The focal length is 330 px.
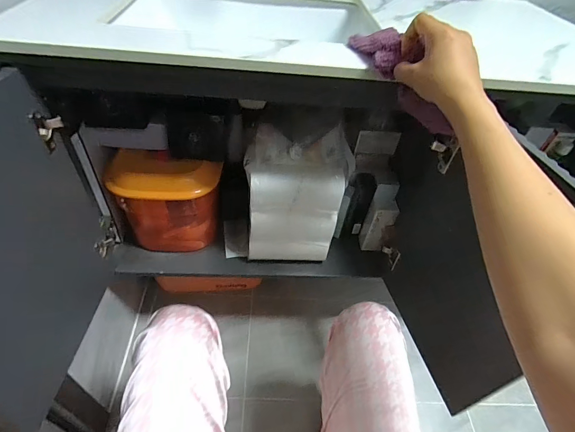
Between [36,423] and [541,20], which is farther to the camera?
[541,20]

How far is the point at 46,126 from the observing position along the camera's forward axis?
472mm

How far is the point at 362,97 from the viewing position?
72.7cm

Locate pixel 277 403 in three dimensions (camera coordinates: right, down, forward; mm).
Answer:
(-25, 487, 869)

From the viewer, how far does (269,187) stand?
626 millimetres

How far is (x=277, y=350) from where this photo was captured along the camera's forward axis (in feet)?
3.161

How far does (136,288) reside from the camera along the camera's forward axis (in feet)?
3.226

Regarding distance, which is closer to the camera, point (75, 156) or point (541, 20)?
point (75, 156)

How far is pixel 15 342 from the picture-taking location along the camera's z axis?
0.485 m

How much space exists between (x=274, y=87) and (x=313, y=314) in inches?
26.98

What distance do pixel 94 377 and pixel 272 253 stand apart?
46.7 centimetres

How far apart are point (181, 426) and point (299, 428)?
0.544 m

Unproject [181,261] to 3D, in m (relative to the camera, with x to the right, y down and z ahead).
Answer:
(-0.239, 0.103, 0.754)

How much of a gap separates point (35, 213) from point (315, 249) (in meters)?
0.509

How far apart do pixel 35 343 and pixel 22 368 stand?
36mm

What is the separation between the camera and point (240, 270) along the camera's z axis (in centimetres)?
78.6

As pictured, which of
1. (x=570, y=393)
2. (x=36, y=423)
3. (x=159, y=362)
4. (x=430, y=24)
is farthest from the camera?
(x=36, y=423)

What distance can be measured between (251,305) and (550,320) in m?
0.874

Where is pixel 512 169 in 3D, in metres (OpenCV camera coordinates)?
(0.193, -0.040, 0.287)

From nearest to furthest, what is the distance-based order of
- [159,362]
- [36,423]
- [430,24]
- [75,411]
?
[430,24] < [159,362] < [36,423] < [75,411]

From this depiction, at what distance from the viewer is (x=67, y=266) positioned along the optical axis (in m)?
0.556

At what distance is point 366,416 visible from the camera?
16.86 inches

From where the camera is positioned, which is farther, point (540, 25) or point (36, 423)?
point (540, 25)
